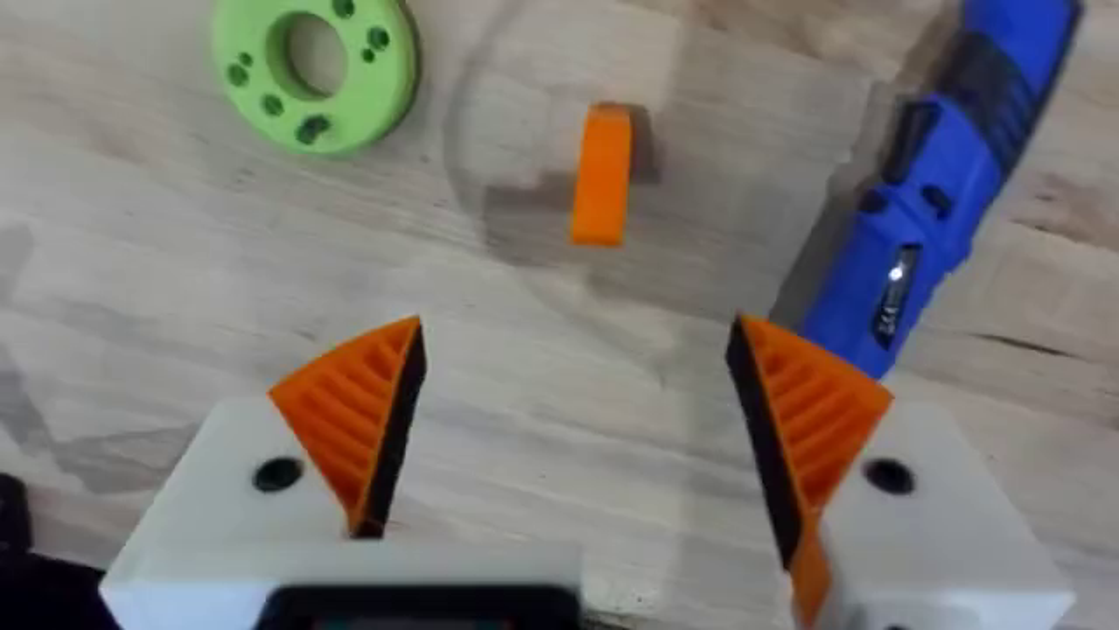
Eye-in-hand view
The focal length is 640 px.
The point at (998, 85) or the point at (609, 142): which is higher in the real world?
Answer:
the point at (609, 142)
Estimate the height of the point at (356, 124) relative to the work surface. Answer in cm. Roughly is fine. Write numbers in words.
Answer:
two centimetres
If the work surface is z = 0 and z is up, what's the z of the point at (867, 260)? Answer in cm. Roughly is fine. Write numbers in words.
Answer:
four centimetres
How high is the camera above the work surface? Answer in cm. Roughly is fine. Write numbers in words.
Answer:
thirty-two centimetres
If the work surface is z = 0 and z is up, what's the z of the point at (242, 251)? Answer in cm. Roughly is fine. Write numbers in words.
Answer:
zero centimetres
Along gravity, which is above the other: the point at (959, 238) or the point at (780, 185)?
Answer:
the point at (959, 238)
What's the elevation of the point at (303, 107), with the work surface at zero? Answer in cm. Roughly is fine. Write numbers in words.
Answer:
two centimetres
